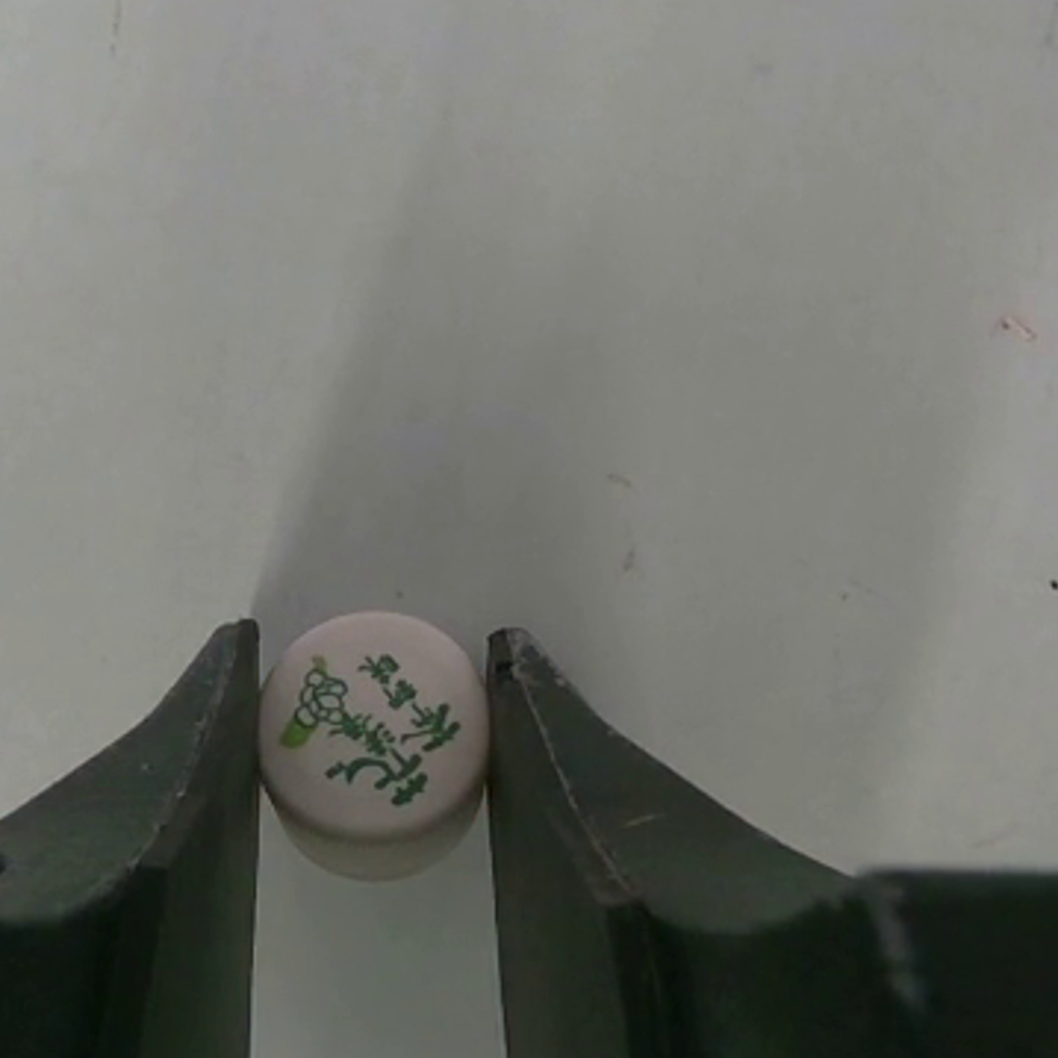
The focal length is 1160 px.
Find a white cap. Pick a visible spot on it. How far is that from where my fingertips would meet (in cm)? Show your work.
Where the fingertips would meet: pixel (381, 660), depth ≈ 14.9 cm
White cap: pixel (372, 705), depth ≈ 13.1 cm
Ahead = object depth − fingertip depth = 13.1 − 14.9 = -1.8 cm
Right of the fingertips ≈ -0.1 cm
Down from the fingertips ≈ 0.3 cm
Total distance = √(ahead² + right² + down²) = √((-1.8)² + (-0.1)² + 0.3²) = 1.8 cm
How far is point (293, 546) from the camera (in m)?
0.159
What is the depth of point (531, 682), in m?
0.121
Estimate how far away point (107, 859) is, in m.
0.079
